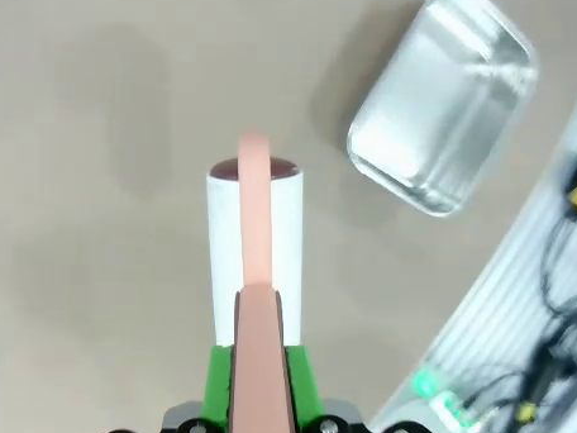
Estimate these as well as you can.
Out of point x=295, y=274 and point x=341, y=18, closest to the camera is point x=295, y=274.
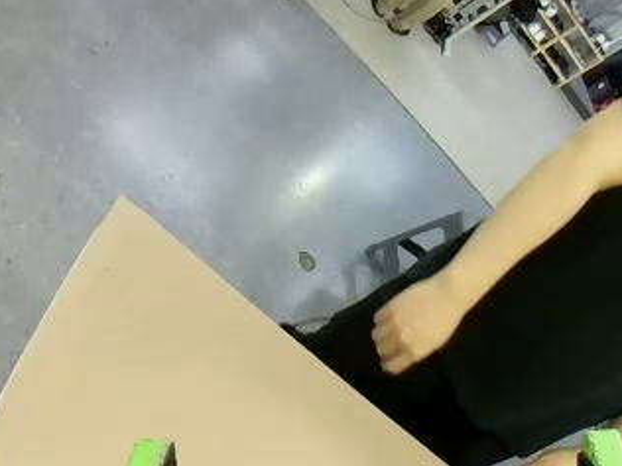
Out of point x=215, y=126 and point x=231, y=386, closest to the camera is point x=231, y=386.
